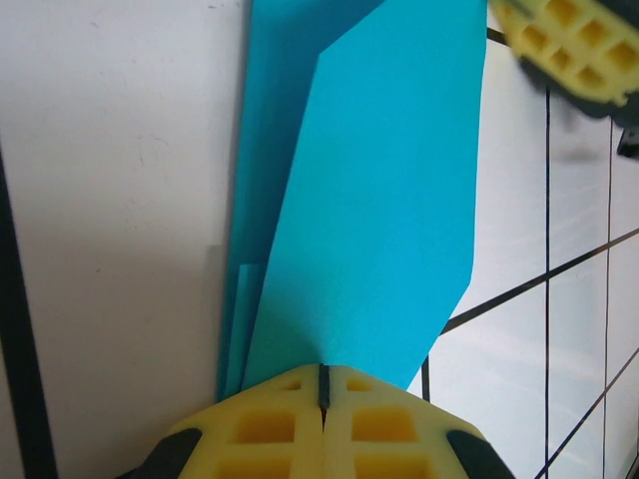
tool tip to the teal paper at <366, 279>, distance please 2.8 centimetres
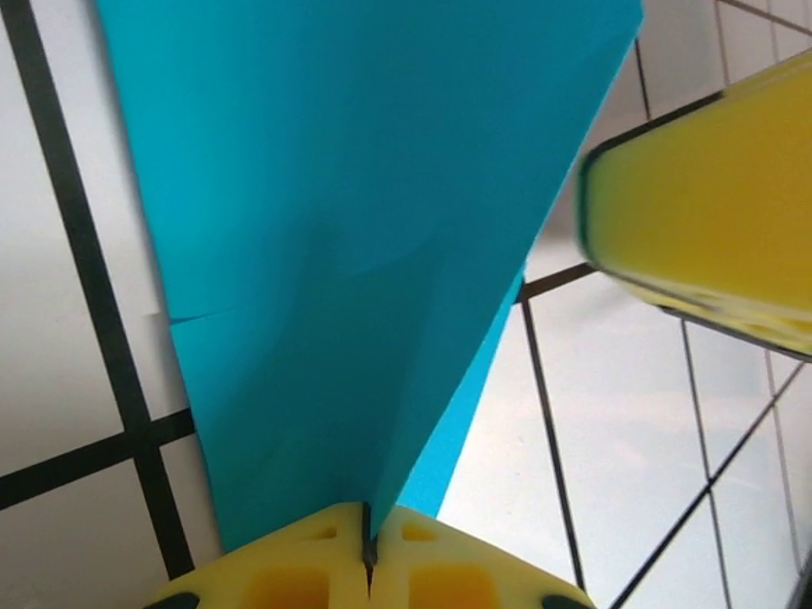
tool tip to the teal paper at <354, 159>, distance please 6.1 centimetres
